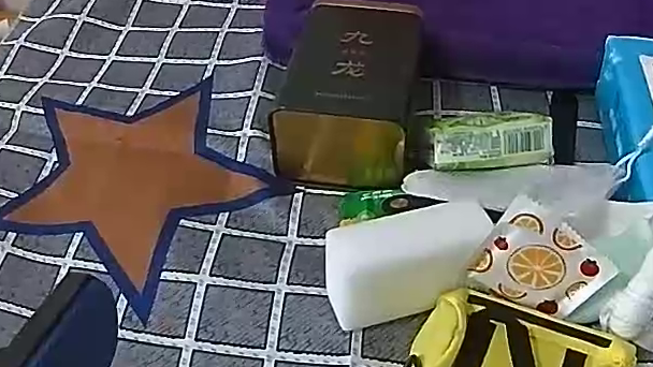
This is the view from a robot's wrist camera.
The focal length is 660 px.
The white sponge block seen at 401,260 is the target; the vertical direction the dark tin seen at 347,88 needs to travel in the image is down.
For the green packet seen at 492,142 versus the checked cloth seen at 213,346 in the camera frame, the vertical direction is up.
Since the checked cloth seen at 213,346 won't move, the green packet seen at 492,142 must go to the left in the image to meet it.
